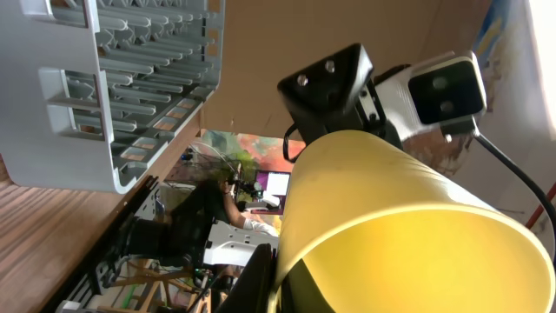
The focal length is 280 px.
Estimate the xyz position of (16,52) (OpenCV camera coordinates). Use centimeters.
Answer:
(-19.8, -7.9, 21.2)

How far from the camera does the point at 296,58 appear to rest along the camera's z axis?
0.816 meters

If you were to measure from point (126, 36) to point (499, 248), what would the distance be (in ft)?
1.492

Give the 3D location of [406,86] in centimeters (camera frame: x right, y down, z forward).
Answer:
(10.1, -5.6, 22.1)

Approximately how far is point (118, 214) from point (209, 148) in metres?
1.965

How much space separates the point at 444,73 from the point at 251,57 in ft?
2.277

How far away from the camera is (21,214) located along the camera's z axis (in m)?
0.288

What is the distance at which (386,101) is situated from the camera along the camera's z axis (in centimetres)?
23.0

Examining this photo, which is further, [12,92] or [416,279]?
[12,92]

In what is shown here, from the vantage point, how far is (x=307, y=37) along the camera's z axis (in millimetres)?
791

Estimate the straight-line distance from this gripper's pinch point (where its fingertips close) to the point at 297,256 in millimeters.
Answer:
25

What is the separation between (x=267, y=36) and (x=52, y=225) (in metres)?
0.673

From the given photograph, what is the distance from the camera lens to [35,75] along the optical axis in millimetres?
221

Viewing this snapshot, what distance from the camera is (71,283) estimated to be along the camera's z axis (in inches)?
14.78

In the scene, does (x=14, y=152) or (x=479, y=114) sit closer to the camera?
(x=479, y=114)

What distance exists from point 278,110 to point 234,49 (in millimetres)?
220

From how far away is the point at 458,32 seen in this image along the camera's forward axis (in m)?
0.754

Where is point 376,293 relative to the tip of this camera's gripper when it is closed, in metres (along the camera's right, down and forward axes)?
(0.044, 0.026, 0.027)

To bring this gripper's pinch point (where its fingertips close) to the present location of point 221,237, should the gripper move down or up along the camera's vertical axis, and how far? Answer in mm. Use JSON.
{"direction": "down", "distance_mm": 100}

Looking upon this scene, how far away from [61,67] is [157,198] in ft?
1.343

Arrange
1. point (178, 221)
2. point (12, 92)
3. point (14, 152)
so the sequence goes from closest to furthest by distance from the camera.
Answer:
point (12, 92)
point (14, 152)
point (178, 221)

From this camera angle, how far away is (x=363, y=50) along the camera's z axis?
0.178 metres

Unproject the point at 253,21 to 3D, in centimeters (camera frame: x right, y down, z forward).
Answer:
(-7.1, -38.0, 78.4)

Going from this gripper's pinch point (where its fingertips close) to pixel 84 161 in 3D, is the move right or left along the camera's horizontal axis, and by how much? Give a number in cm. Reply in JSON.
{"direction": "left", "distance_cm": 18.1}

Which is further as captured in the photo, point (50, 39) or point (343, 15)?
point (343, 15)

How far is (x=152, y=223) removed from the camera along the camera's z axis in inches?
19.54

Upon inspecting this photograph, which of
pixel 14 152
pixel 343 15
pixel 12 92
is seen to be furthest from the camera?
pixel 343 15
